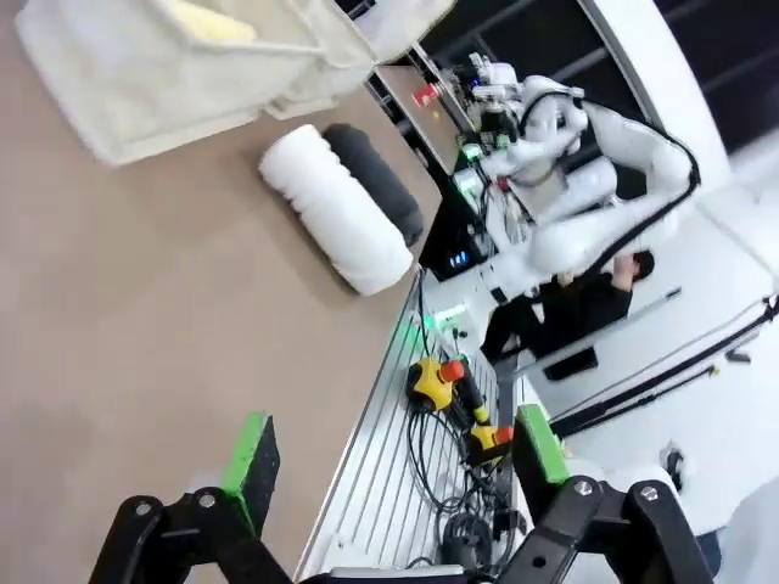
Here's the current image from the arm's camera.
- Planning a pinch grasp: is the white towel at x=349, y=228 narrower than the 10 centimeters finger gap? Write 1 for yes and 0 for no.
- 1
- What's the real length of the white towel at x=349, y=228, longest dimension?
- 20.8 centimeters
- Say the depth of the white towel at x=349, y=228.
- 47.8 centimeters
